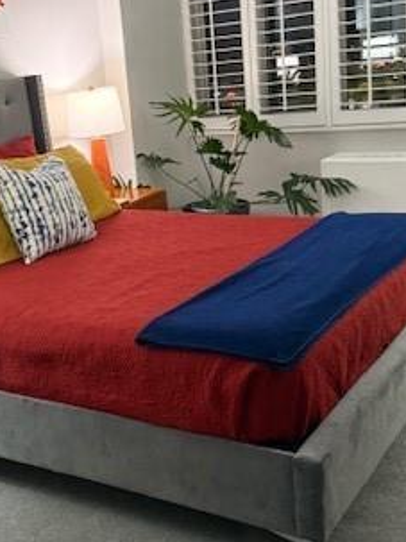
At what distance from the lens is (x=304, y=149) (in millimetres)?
5330

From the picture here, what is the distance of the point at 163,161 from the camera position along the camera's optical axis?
5.18m

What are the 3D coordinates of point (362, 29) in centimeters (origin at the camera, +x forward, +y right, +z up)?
(491, 95, 146)

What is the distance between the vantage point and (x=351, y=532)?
2387mm

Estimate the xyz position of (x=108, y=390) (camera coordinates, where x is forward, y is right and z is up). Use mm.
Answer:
(2348, -280, -352)

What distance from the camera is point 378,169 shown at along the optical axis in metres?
4.91

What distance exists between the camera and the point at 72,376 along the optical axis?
7.89 feet

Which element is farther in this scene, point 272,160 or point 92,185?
point 272,160

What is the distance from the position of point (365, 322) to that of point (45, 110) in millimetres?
2438

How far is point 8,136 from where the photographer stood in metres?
4.06

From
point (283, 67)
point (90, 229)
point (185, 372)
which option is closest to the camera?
point (185, 372)

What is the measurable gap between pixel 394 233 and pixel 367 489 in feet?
3.36

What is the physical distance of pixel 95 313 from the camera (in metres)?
2.47

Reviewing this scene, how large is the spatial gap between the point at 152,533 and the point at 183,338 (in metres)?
0.64

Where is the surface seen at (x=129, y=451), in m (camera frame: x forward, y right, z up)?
(2.36, -0.22, -0.53)

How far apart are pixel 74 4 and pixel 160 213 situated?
5.24 feet

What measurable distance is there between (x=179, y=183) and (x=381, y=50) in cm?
155

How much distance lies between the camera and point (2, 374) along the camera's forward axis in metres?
2.56

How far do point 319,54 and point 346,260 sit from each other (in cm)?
258

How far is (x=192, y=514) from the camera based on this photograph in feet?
8.25

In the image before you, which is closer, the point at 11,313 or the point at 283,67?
the point at 11,313

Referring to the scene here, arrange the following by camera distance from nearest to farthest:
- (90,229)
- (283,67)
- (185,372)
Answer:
(185,372) < (90,229) < (283,67)

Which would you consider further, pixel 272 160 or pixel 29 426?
pixel 272 160
